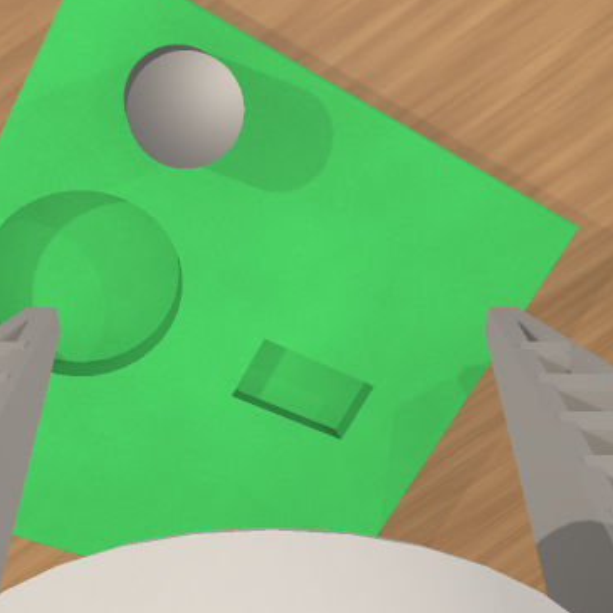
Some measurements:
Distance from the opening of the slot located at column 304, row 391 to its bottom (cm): 0.5 centimetres
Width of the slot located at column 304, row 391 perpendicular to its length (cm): 1.7 centimetres
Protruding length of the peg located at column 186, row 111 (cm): 1.5 centimetres
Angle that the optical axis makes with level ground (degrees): 63°
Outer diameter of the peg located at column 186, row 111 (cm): 2.4 centimetres
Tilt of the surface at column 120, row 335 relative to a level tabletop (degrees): 0°
